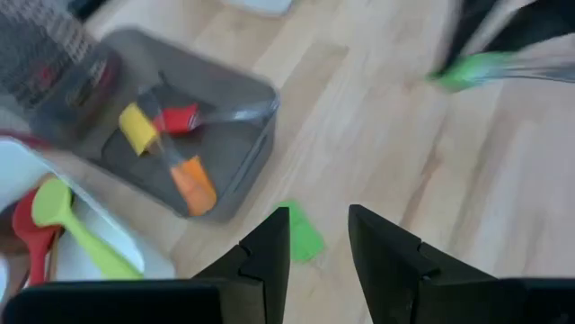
how far left or right do the fingers have to go to be in line with the green spoon at (66, 220)
(in centimetres)
19.8 left
how far left or right do the fingers have to go to be in line with the white tray at (18, 175)
(in centimetres)
26.1 left
how far left or right do the fingers have to go to be in line with the grey tray at (228, 175)
(in centimetres)
7.6 left
In the approach direction, what's the distance between the fingertips and the grey tray at (228, 175)? (in centimetres) Digits only.
19.1
How far ahead along the tool axis is the green spoon at (66, 220) from the TCP? (in centimetres) Digits only.
11.4
What's the distance to the white tray at (18, 175) from the camera position? (in centimetres) Digits only.
26.5
